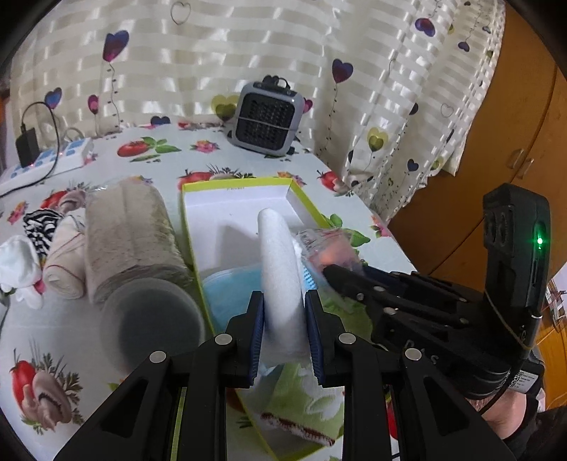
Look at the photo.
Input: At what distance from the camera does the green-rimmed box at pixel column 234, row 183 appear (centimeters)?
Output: around 26.1 centimeters
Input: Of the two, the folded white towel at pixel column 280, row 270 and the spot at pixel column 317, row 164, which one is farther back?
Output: the spot at pixel column 317, row 164
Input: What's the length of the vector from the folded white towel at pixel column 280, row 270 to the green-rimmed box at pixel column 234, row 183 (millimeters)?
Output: around 178 millimeters
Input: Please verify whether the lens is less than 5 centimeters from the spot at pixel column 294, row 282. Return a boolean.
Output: false
